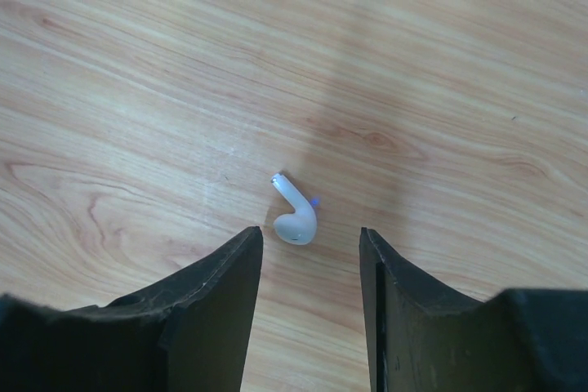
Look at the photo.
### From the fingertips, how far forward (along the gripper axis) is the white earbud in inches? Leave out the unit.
0.3

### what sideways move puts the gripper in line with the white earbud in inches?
left by 0.2

